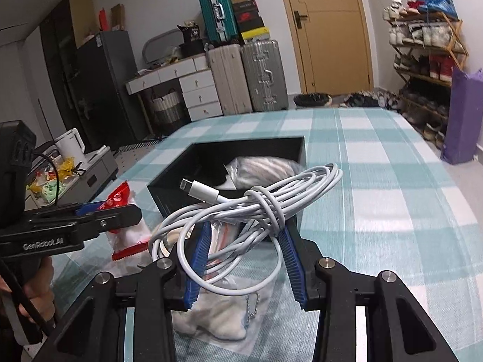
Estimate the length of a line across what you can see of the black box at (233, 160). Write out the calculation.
Real size ≈ 20.4 cm
Opposite edges: (149, 191), (300, 137)
Size in pixels = sqrt((300 - 149)^2 + (191 - 137)^2) = 160 px
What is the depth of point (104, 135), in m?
2.271
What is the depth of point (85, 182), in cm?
89.2
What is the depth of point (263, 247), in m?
0.223
